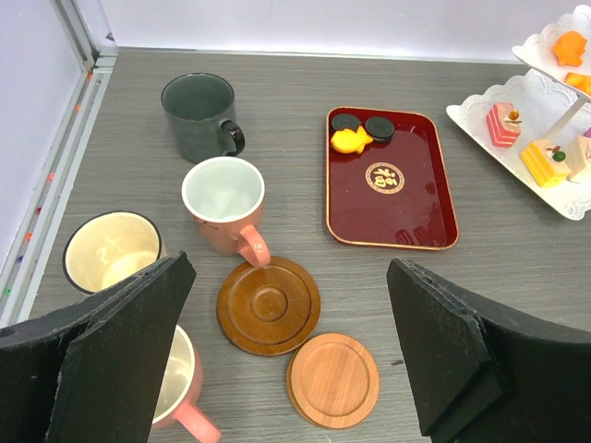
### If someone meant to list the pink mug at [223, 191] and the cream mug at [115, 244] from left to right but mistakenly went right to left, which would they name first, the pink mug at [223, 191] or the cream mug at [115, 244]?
the pink mug

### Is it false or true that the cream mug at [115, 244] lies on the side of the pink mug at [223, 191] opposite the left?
false

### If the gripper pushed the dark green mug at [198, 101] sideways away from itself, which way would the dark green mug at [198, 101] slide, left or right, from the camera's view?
left

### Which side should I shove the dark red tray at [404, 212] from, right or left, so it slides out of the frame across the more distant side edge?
right

